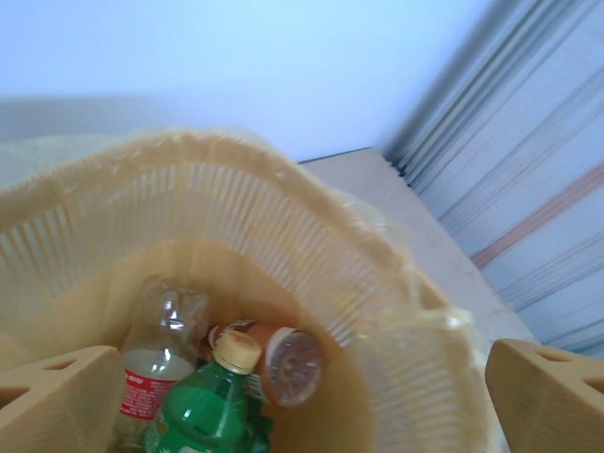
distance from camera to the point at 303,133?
64 cm.
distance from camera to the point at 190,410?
24 cm.
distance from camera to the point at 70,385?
8 cm.
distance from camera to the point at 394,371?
24 cm.
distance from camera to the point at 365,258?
23 cm.
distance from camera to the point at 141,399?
27 cm.
